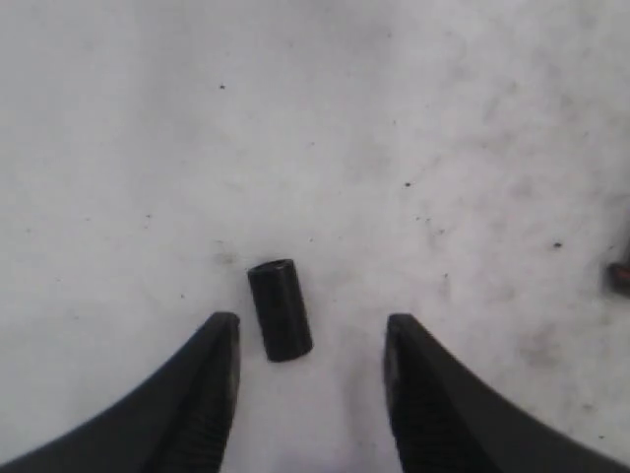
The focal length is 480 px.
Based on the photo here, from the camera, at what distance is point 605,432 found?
0.203 meters

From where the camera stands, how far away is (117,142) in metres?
0.182

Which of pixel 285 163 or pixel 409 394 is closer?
pixel 409 394

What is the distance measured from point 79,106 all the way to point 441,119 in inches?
5.43

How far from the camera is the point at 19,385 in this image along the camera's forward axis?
7.17 inches

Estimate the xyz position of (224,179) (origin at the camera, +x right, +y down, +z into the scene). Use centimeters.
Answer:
(-3.4, -1.3, 18.5)

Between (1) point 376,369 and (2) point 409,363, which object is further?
(1) point 376,369

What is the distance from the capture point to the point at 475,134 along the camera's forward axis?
0.192m

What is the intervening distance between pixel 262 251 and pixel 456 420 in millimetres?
122

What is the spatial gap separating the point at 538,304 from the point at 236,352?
0.456 feet

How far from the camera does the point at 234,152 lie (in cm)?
18.5

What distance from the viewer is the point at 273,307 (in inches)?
6.82

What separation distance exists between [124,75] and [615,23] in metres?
0.194

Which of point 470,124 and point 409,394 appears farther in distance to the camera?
point 470,124

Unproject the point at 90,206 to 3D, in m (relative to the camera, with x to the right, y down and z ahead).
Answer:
(-0.084, -0.003, 0.182)

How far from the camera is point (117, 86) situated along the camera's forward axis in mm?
181

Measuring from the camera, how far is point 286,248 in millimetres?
188

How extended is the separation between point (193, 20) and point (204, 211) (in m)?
0.072

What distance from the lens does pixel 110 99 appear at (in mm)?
181

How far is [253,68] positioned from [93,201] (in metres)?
0.078

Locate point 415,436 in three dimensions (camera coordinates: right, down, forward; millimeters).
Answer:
(20, 43, 94)
